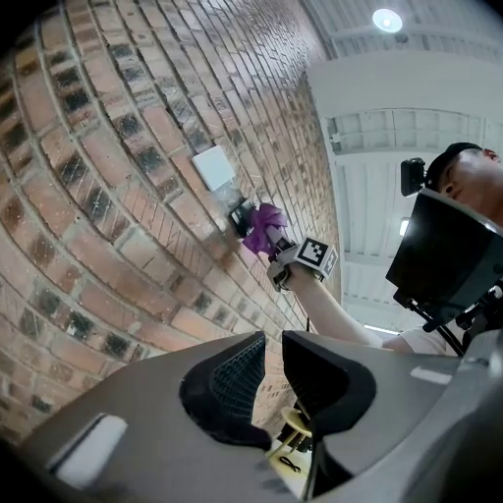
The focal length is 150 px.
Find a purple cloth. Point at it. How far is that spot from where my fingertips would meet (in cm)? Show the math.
Where the fingertips would meet: pixel (276, 319), depth ≈ 11.0 cm
Purple cloth: pixel (268, 215), depth ≈ 40.8 cm
Ahead = object depth - fingertip depth = 40.8 - 11.0 = 29.8 cm
Right of the fingertips ≈ -0.2 cm
Down from the fingertips ≈ -15.4 cm
Distance = √(ahead² + right² + down²) = √(29.8² + (-0.2)² + (-15.4)²) = 33.5 cm
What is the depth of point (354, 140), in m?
1.117
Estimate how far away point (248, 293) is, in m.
0.476
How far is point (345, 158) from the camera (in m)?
1.151
